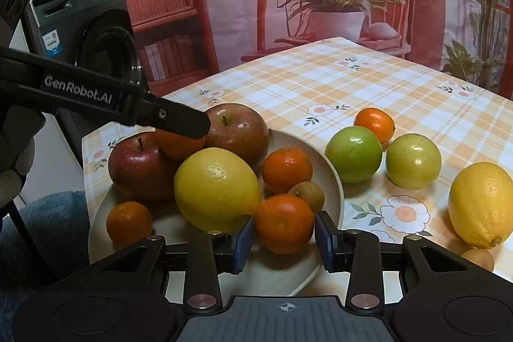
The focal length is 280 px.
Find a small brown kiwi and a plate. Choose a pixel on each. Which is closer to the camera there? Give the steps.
Small brown kiwi: at (308, 191), depth ≈ 18.2 cm
Plate: at (269, 275), depth ≈ 16.1 cm
Compare the depths: 16.1 < 18.2
Closer: plate
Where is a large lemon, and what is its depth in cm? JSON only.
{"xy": [483, 204], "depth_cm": 13.8}
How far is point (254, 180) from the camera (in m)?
0.180
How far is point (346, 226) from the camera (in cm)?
19.3
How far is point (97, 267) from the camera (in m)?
0.061
